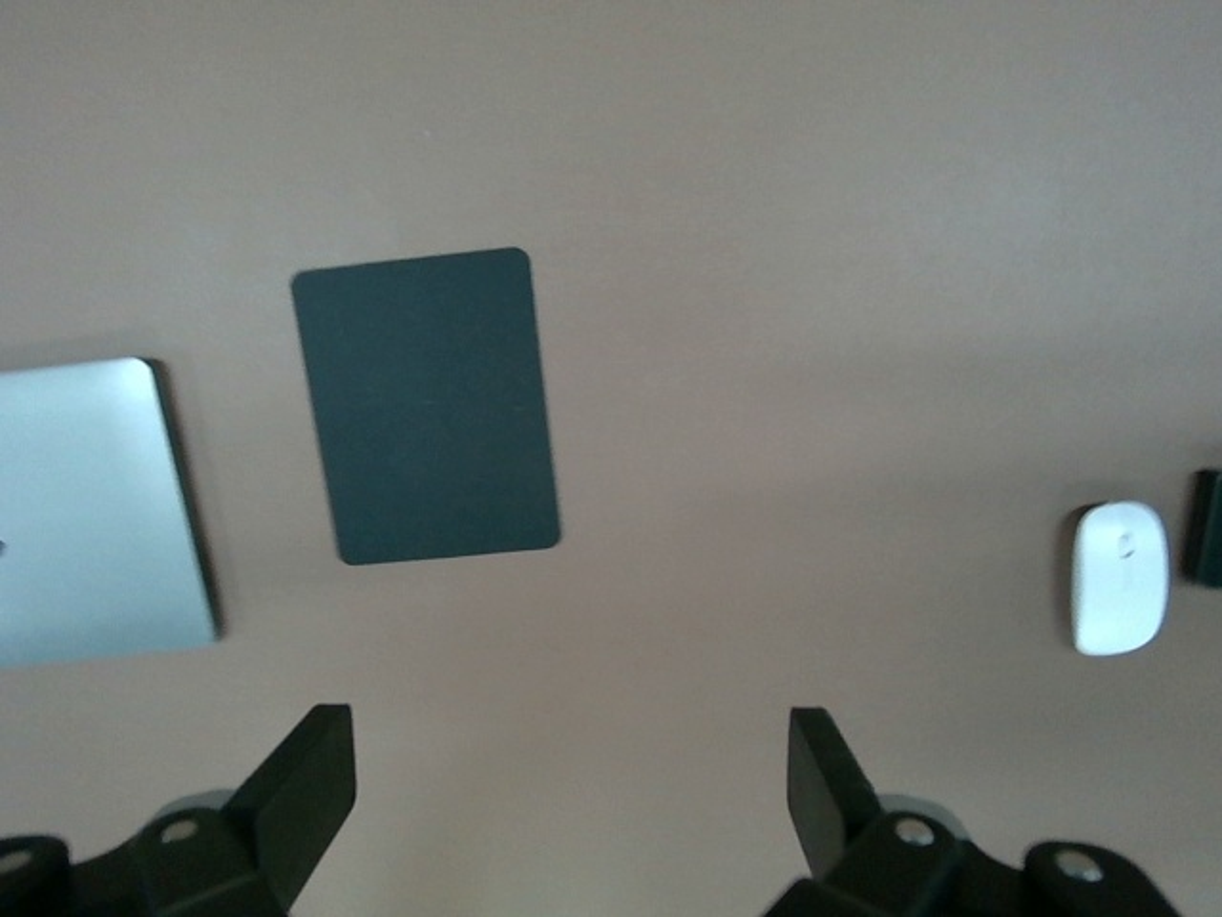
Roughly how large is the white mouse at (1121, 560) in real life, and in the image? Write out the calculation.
Actual size: about 10.9 cm
Edges: (1121, 503), (1121, 652)
Size in pixels = 652 - 503 = 149 px
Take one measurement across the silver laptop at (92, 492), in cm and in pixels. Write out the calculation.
Actual size: about 21.4 cm
Edges: (80, 365), (109, 654)
Size in pixels = sqrt((109 - 80)^2 + (654 - 365)^2) = 290 px
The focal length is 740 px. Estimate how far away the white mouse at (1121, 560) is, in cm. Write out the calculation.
Depth = focal length * actual size / size in pixels = 740 * 10.9 / 149 = 54.1 cm
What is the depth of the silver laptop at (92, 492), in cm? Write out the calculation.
Depth = focal length * actual size / size in pixels = 740 * 21.4 / 290 = 54.6 cm
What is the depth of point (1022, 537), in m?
0.53
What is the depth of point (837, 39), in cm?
46.4
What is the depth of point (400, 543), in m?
0.53
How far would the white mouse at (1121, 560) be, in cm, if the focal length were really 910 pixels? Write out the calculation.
Depth = focal length * actual size / size in pixels = 910 * 10.9 / 149 = 66.6 cm
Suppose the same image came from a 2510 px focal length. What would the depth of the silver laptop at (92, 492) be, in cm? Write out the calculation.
Depth = focal length * actual size / size in pixels = 2510 * 21.4 / 290 = 185.2 cm
